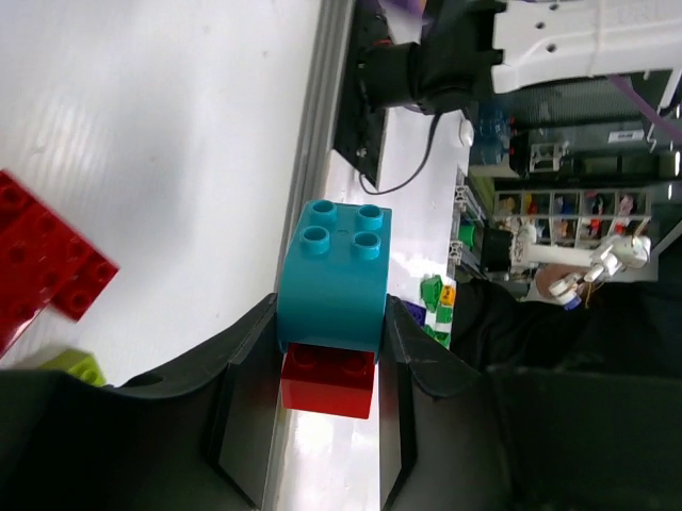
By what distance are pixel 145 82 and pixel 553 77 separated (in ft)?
1.078

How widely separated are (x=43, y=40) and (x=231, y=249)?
0.162 m

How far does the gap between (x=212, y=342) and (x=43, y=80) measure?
177mm

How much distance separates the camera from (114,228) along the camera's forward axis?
0.228 meters

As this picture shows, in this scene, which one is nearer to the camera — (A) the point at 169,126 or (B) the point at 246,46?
(A) the point at 169,126

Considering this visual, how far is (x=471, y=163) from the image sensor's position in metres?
4.316

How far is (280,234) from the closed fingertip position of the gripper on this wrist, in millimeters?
222

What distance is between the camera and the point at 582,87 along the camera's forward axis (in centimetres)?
403.5

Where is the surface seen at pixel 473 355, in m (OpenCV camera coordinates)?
(0.302, 0.219, 0.953)

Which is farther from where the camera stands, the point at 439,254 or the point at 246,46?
the point at 439,254

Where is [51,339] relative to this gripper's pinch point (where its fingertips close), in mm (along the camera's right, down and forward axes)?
(-136, 22, 53)

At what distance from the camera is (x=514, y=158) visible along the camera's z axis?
14.545 feet

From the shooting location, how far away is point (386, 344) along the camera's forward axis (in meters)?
0.097

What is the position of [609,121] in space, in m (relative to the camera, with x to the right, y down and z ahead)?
(2.677, -1.376, 4.138)

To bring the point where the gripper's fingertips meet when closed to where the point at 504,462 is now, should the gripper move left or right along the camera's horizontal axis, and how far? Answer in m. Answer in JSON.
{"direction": "right", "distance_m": 0.019}

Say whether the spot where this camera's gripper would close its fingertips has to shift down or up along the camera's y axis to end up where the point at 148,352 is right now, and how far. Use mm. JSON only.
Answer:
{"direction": "down", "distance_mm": 40}

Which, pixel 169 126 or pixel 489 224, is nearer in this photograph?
pixel 169 126

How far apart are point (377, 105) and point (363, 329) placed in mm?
384

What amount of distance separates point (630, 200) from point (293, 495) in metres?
6.390

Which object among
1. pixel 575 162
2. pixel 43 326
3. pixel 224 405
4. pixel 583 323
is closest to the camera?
pixel 224 405

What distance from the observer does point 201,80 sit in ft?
0.906

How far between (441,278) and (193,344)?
61.2 centimetres

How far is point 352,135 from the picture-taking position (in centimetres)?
43.9

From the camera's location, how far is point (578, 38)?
33.4 centimetres

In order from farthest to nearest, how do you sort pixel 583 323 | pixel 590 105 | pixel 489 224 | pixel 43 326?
pixel 590 105
pixel 489 224
pixel 583 323
pixel 43 326

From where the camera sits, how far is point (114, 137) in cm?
22.5

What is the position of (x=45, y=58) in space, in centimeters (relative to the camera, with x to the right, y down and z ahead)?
(-13.8, -9.4, 19.3)
